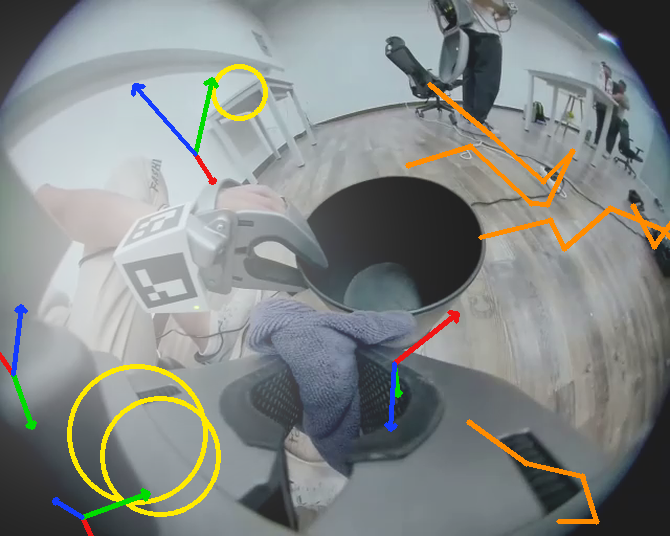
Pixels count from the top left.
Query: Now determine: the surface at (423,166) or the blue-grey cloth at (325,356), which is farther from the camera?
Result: The surface at (423,166).
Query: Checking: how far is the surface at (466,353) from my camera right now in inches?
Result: 9.6 in.
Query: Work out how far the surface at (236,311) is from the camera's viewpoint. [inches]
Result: 16.3 in.
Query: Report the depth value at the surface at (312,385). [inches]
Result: 2.8 in.
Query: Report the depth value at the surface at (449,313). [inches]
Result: 11.7 in.
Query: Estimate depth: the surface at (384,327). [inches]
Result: 3.6 in.
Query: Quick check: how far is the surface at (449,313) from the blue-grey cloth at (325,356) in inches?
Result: 13.8 in.
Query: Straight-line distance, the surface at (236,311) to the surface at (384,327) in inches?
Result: 18.2 in.
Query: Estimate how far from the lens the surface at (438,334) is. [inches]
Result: 11.2 in.
